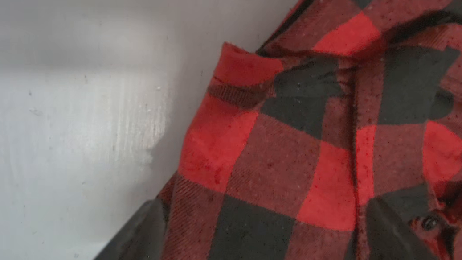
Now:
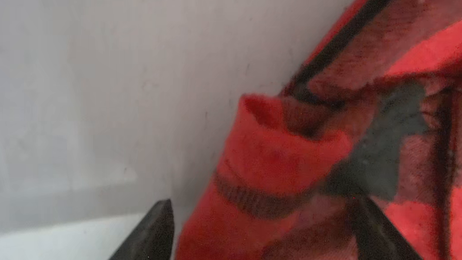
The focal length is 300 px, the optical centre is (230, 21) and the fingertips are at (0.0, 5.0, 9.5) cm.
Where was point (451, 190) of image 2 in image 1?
[355, 132]
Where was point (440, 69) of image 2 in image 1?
[350, 55]
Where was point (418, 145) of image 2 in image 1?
[337, 104]
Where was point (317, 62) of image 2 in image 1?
[272, 36]
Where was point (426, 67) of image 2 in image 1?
[340, 52]
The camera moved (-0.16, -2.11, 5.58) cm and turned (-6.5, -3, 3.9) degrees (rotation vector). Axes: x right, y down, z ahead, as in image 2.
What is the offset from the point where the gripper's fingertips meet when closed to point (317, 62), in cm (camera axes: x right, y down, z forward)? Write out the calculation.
In image 1: (272, 36)
Lens distortion: small
With the camera's turn undone = (272, 36) rotated by (6.5, 3, -3.9) degrees = (288, -2)
Shift in y = -2 - 62 = -64 px
Pixels from centre = -2 - 21 = -23 px
Depth = (focal length * move down - pixels from centre * move ahead) / shift = (300 * (-2.11) - (-23) * 5.58) / (-64) = (-633 - (-128.34)) / (-64) = -504.66 / (-64) = 7.9 cm
Right of the camera = (x - centre x) * depth / focal length = (317 - 230) * 7.9 / 300 = 2.3 cm
Down from the camera = (y - centre y) * depth / focal length = (62 - 21) * 7.9 / 300 = 1.1 cm
Offset = (right, down, depth) - fingertips = (2.3, 1.1, 7.9) - (0.0, 5.0, 9.5) = (2.3, -3.9, -1.6) cm
Between the fingers? no
